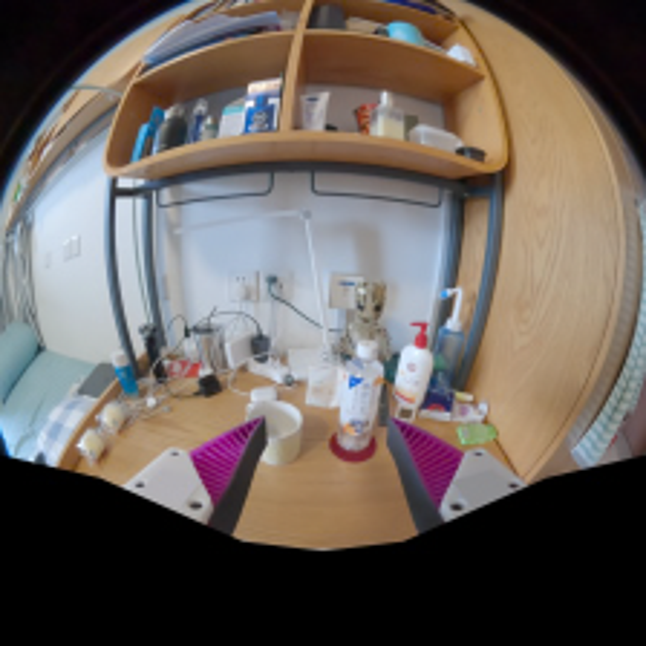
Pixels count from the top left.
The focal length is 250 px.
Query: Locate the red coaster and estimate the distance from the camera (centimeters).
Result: (353,457), 40 cm
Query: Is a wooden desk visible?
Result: Yep.
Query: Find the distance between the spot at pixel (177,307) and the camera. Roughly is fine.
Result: Roughly 67 cm.
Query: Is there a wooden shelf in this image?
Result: Yep.
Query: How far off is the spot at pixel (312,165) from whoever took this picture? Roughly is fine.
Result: Roughly 44 cm.
